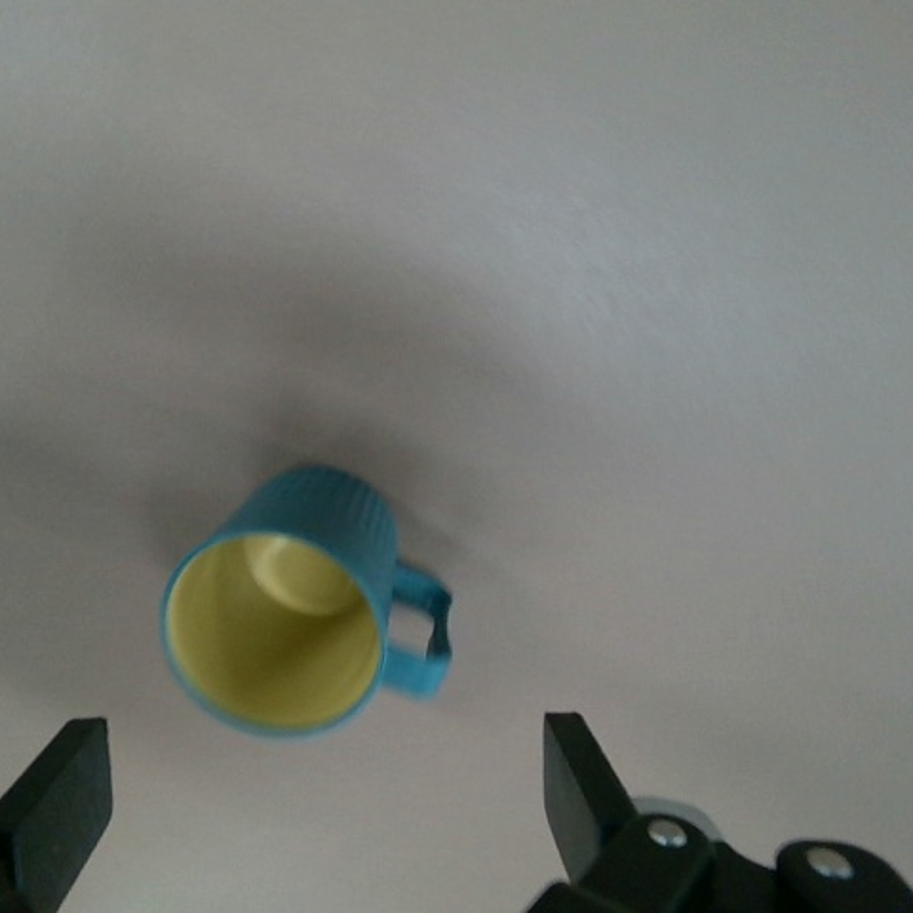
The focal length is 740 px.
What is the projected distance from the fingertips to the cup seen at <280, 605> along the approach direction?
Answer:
Approximately 17.8 cm.
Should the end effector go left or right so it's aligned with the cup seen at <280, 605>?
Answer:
Left.
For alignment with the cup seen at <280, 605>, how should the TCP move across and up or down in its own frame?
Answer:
Left by 3.2 cm / down by 2.9 cm.
